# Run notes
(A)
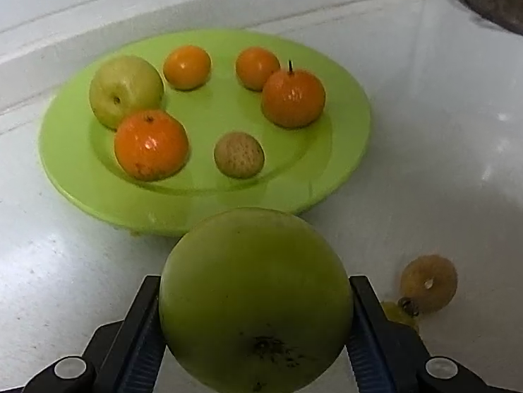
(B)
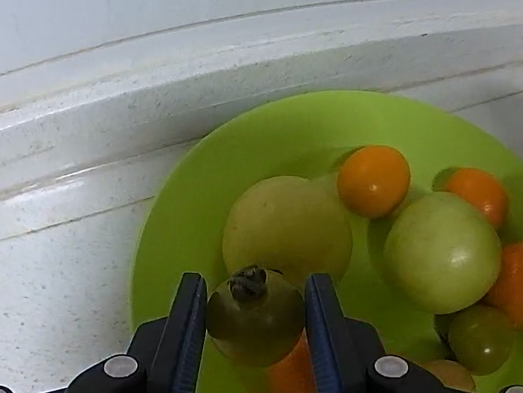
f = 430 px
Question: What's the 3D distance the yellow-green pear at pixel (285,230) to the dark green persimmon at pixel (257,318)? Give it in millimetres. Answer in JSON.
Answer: {"result_mm": 46}

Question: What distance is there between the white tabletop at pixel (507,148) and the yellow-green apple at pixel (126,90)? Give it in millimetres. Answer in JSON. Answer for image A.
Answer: {"result_mm": 274}

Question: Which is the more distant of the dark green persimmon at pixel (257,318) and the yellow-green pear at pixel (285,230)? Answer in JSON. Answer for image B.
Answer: {"result": "yellow-green pear"}

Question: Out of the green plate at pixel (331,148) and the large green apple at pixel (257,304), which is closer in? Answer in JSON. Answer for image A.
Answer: {"result": "large green apple"}

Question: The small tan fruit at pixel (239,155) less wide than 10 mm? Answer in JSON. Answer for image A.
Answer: {"result": false}

